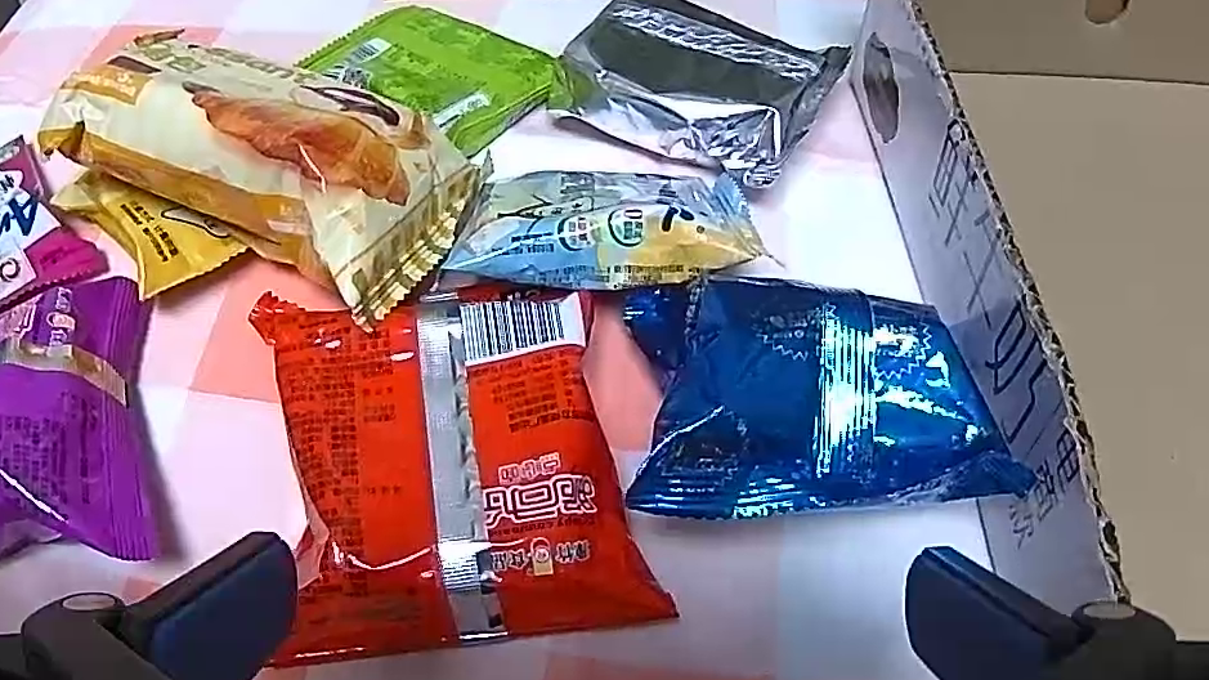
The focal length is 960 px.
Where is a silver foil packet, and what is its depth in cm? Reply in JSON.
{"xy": [706, 75], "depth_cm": 29.4}
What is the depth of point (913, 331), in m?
0.205
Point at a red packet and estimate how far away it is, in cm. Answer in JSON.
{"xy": [449, 462], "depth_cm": 21.5}
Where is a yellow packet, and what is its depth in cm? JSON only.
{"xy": [153, 237], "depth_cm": 26.5}
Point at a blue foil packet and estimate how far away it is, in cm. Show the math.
Position in the image: (807, 398)
Opposite edges: (825, 287), (831, 509)
Apparent span = √((831 − 825)² + (509 − 287)²) = 222 px
Real span ≈ 4.9 cm
Distance from the camera = focal length × real span ÷ apparent span = 960 × 4.9 ÷ 222 = 21.2 cm
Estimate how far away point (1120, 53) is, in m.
0.322
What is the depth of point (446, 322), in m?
0.236
